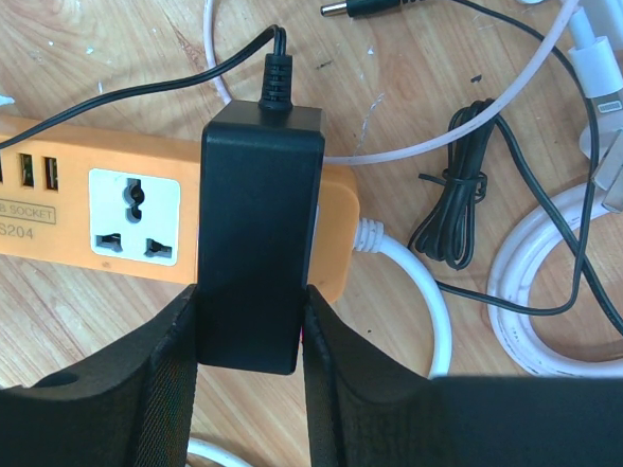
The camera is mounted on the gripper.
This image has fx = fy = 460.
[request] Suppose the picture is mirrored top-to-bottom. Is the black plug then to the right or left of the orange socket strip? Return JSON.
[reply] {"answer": "right"}
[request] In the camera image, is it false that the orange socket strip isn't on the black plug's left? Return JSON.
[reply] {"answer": "yes"}
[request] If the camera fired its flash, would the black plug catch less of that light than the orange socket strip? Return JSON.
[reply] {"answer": "no"}
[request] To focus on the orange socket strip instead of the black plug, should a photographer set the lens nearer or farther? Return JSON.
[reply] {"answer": "farther"}
